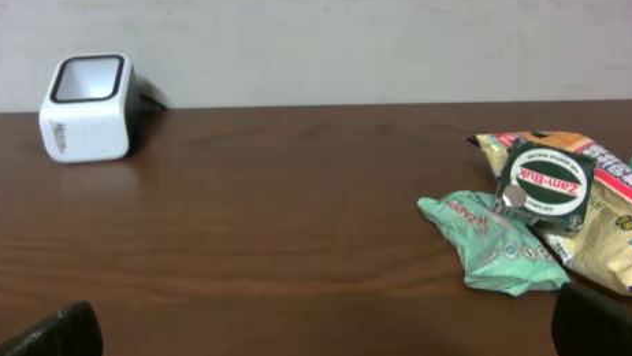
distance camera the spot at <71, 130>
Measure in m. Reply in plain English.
About 0.473m from the camera.
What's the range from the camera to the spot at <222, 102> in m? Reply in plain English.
Somewhere near 0.615m.
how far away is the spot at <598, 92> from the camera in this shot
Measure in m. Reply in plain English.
Somewhere near 0.621m.
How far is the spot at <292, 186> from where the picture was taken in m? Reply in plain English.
The spot at <292, 186> sits about 0.448m away.
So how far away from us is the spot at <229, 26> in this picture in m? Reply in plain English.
That's 0.558m.
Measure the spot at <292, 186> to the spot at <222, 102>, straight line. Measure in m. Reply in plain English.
Just about 0.228m.
